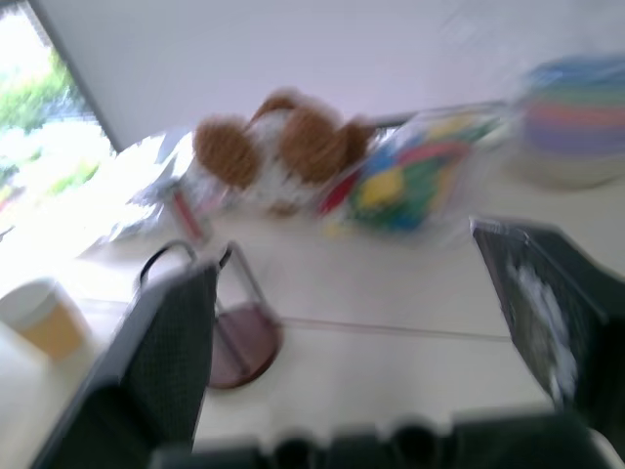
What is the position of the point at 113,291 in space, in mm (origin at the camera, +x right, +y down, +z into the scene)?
(-242, 73, 477)

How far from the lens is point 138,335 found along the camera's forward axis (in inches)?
2.61

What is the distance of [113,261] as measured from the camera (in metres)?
0.535

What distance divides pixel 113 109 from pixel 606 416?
38.42 inches

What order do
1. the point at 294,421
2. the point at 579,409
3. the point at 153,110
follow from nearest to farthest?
the point at 579,409 → the point at 294,421 → the point at 153,110

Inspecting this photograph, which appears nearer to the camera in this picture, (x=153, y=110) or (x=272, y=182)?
(x=272, y=182)

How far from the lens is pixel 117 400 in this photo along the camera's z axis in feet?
0.200

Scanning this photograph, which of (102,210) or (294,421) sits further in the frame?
(102,210)

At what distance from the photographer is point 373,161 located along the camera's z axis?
17.43 inches

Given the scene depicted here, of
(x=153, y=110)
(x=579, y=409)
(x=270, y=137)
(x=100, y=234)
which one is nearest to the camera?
(x=579, y=409)

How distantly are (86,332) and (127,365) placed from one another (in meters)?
0.425

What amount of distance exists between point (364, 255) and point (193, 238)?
0.246 meters

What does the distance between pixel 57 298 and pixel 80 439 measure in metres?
0.432

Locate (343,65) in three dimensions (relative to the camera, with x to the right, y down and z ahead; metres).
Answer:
(0.058, -0.277, 0.636)

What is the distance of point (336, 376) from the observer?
32.6 centimetres

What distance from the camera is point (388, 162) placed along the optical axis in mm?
431

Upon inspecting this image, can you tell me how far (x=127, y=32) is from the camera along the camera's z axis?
74.2 centimetres

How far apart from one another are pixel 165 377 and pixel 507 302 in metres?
0.073

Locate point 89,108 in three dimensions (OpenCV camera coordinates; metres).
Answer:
(-0.497, -0.283, 0.866)

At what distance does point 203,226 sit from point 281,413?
1.023 ft

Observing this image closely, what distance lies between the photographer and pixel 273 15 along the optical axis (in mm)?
632

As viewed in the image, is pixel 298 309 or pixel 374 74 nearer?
pixel 298 309

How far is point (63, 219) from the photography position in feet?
2.220
